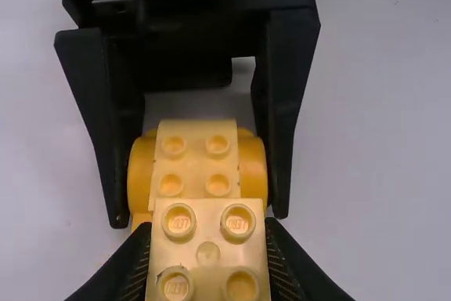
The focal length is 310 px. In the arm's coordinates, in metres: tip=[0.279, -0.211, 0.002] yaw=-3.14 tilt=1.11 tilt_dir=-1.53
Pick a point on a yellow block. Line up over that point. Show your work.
Yellow block: at (208, 280)
Spot straight below the gripper: (208, 237)
Error right in the picture ≈ 0.000 m
Error up in the picture ≈ -0.012 m
Picture right, in the arm's axes = (cos(yaw), sin(yaw)) = (cos(-3.14), sin(-3.14)) = (-1.000, -0.002)
Picture up, in the arm's axes = (-sin(yaw), cos(yaw)) = (0.002, -1.000)
Move = error right * picture right + error up * picture up = 0.000 * (-1.000, -0.002) + (-0.012) * (0.002, -1.000) = (0.000, 0.012) m
New position = tip + move = (0.279, -0.211) + (0.000, 0.012) = (0.279, -0.199) m
Distance to move = sqrt(0.000^2 + 0.012^2) = 0.012 m
Lined up already (within 0.02 m)? 0.012 < 0.02, so yes
